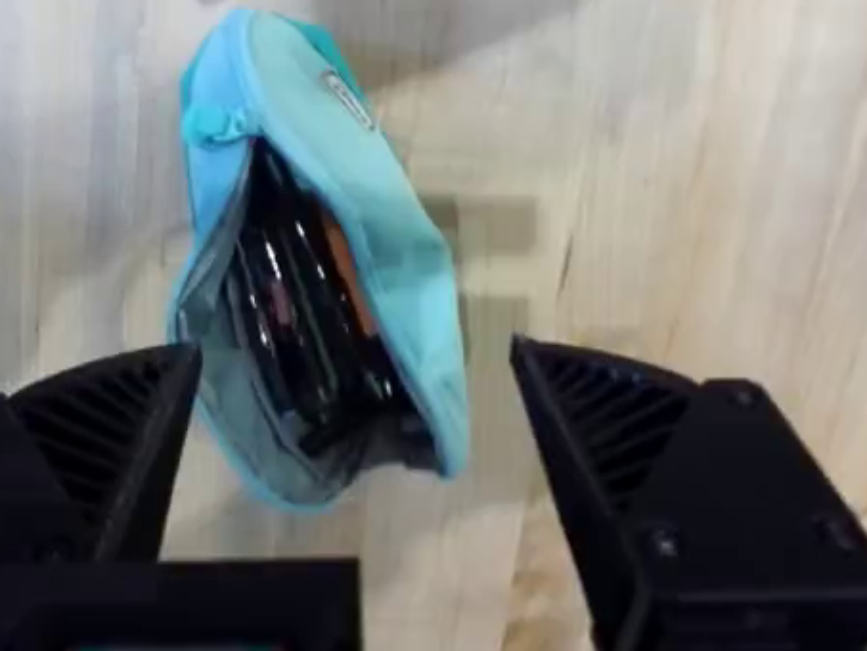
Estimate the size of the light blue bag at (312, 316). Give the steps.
Real size ≈ 21.7 cm
Endpoints: (280, 17), (332, 499)
Size in the image = √((332 − 280)² + (499 − 17)²) = 485 px
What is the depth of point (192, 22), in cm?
34.1
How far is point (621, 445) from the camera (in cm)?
13.8
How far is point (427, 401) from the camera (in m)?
0.286
